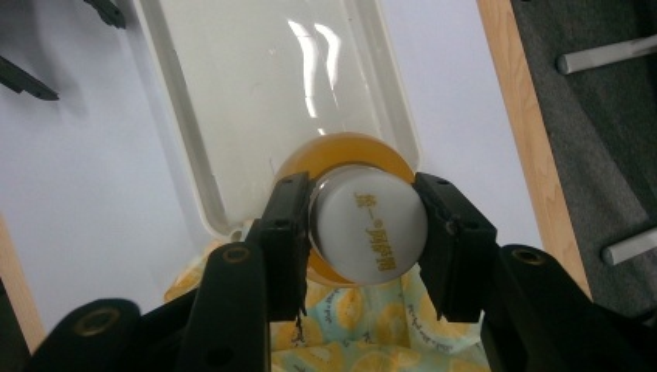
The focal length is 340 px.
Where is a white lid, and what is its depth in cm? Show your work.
Location: (368, 214)
Edges: (369, 168), (369, 284)
Apparent size = 284 − 168 = 116 px
Real size ≈ 3.1 cm
Depth = focal length × real size ÷ apparent size = 340 × 3.1 ÷ 116 = 9.1 cm
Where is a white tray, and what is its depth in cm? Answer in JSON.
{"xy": [279, 73], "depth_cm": 32.1}
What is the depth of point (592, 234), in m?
1.22
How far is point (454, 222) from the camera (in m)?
0.08
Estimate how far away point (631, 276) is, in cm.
126.1
